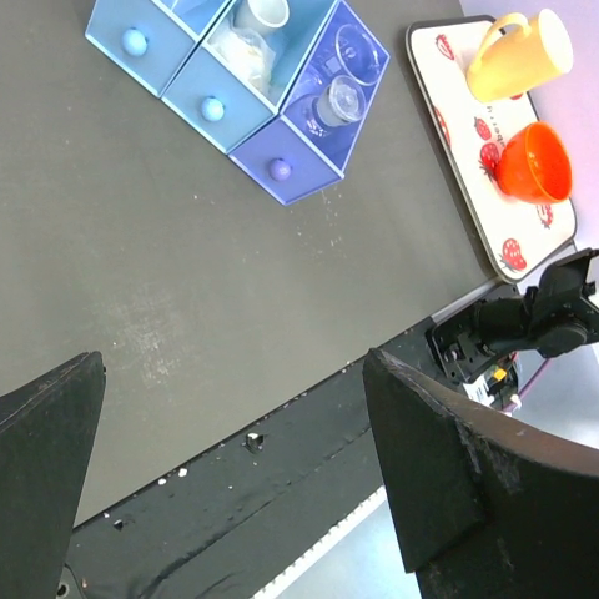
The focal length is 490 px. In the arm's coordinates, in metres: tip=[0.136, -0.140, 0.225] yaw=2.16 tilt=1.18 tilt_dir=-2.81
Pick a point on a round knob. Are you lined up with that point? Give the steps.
Round knob: at (135, 43)
Where the gripper would land if lowered vertically: (68, 392)
Gap right in the picture ≈ 0.017 m
Gap up in the picture ≈ 0.248 m
Picture right, in the arm's axes = (cos(yaw), sin(yaw)) = (cos(2.16), sin(2.16)) = (-0.556, 0.831)
Picture up, in the arm's axes = (-sin(yaw), cos(yaw)) = (-0.831, -0.556)
Move = gap right × picture right + gap up × picture up = 0.017 × (-0.556, 0.831) + 0.248 × (-0.831, -0.556) = (-0.216, -0.124) m
Target = tip + move = (0.136, -0.140) + (-0.216, -0.124) = (-0.080, -0.264) m
Distance to move = √((-0.216)² + (-0.124)²) = 0.249 m
Lined up (within 0.02 m)? 0.249 ≥ 0.02, so no
